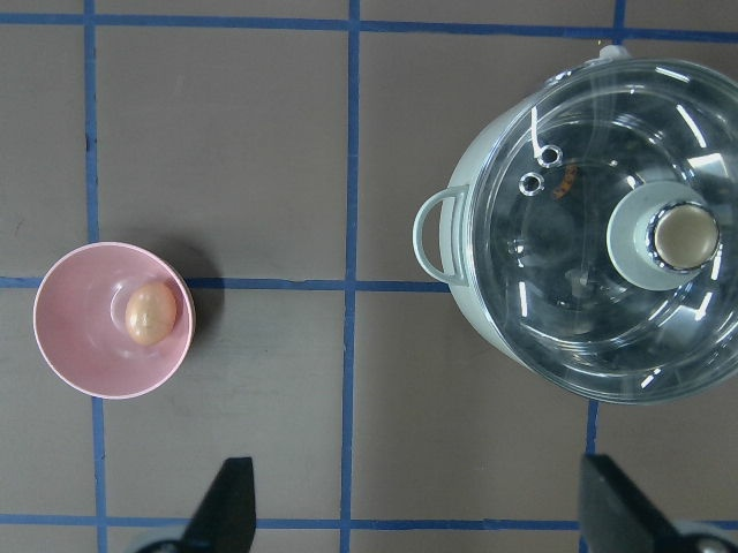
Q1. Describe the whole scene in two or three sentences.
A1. A grey surface is divided into a grid by blue lines, with a small pink bowl on the left holding a light brown, egg-shaped object. On the right is a large pale pot with side handles and a transparent lid topped by a round beige knob. The dark fingers of an open gripper are visible at the bottom edge.

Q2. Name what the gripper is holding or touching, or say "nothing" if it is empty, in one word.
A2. Nothing

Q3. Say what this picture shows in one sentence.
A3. A pink bowl with an egg-shaped object in it and a pale pot with a clear lid sit on a grey surface marked with a grid of blue lines.

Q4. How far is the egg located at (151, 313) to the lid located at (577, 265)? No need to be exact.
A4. 0.37 metres

